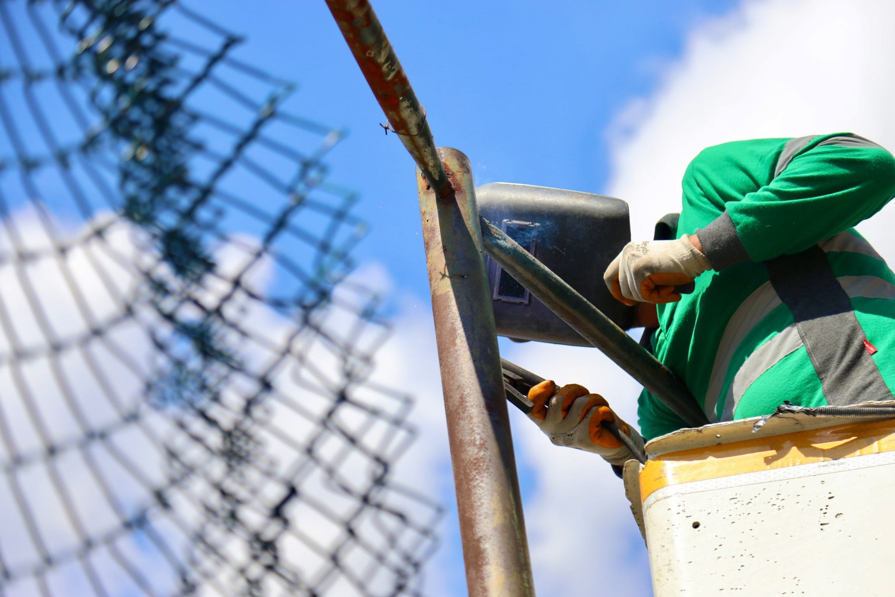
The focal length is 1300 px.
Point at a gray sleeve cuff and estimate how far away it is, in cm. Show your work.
Pixel: (722, 243)
Edge pixels: (712, 221), (731, 265)
Span in pixels = sqrt((731 - 712)^2 + (265 - 221)^2) = 48 px
True span ≈ 8.0 cm
Distance from the camera = focal length * true span / span in pixels = 1300 * 8.0 / 48 = 216.7 cm
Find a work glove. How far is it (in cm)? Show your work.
Pixel: (579, 421)
Edge pixels: (528, 391), (634, 456)
Span in pixels = sqrt((634 - 528)^2 + (456 - 391)^2) = 124 px
True span ≈ 23.0 cm
Distance from the camera = focal length * true span / span in pixels = 1300 * 23.0 / 124 = 241.1 cm
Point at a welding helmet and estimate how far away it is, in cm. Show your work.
Pixel: (560, 249)
Edge pixels: (550, 188), (557, 342)
Span in pixels = sqrt((557 - 550)^2 + (342 - 188)^2) = 154 px
True span ≈ 30.2 cm
Distance from the camera = focal length * true span / span in pixels = 1300 * 30.2 / 154 = 254.9 cm
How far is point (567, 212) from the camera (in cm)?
253.3
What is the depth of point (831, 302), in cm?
208.9
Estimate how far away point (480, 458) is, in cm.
187.6
